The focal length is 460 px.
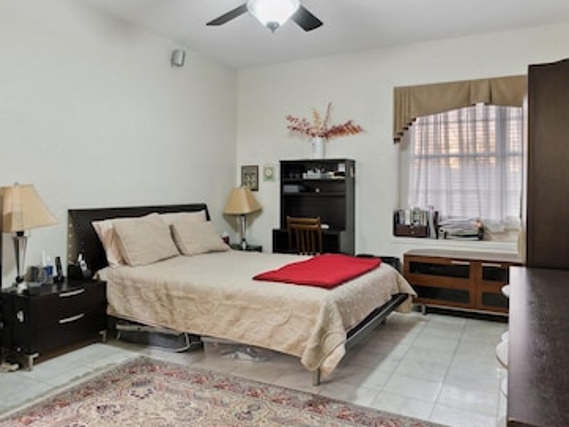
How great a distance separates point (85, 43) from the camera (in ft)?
13.0

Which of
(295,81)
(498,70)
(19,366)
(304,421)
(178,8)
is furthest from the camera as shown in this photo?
(295,81)

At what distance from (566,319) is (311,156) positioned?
14.8 ft

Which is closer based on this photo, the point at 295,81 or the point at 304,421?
the point at 304,421

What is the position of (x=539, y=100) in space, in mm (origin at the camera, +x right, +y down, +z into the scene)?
(1124, -508, 2084)

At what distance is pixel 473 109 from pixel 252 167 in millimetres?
2732

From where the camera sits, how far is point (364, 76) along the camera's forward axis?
5391 mm

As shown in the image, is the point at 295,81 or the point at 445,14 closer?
the point at 445,14

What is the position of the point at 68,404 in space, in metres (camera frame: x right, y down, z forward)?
(-1.26, 1.10, 2.66)

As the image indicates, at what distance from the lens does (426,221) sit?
207 inches

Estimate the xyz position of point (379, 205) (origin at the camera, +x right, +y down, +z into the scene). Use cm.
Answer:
(109, -11, 544)

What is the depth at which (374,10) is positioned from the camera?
4.13 metres

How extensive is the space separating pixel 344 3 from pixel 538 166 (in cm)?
257

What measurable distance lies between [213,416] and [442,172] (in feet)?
12.3

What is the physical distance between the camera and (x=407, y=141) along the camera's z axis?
5400 millimetres

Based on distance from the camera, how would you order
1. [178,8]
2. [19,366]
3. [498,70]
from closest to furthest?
1. [19,366]
2. [178,8]
3. [498,70]

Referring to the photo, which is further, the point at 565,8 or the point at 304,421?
the point at 565,8

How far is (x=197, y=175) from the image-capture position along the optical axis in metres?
5.47

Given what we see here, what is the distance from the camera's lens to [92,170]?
13.4 feet

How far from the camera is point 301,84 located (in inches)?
227

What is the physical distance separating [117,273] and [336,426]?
215 centimetres

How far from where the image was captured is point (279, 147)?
596 centimetres

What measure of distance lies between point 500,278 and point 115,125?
394 cm
